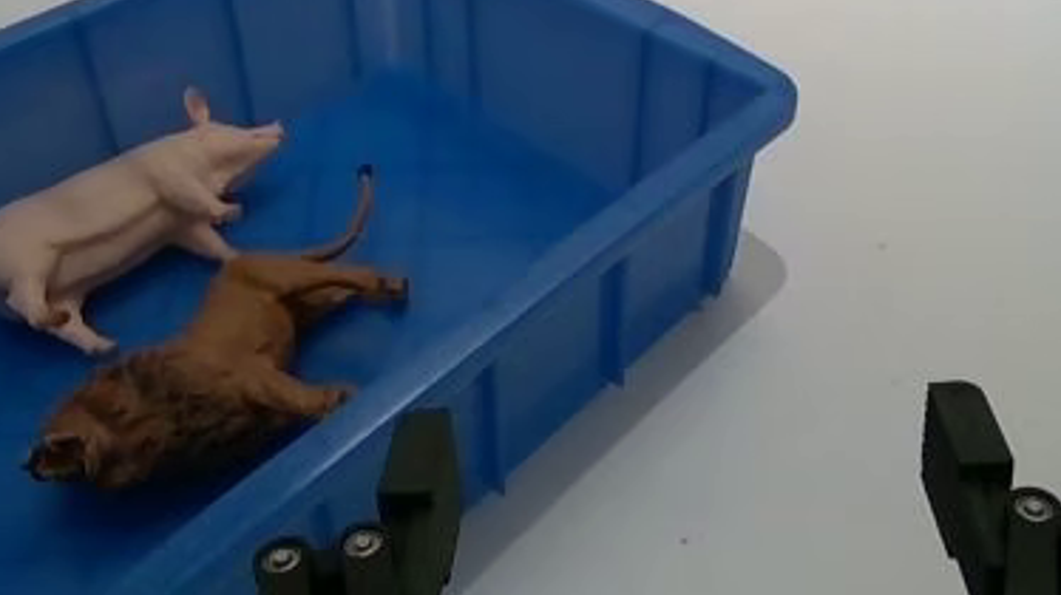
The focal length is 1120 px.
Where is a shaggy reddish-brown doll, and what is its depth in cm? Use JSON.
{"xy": [200, 398], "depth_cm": 26.3}
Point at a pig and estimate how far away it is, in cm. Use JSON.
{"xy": [69, 239], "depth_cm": 29.9}
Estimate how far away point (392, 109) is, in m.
0.398
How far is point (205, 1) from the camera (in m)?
0.342
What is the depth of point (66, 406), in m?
0.259
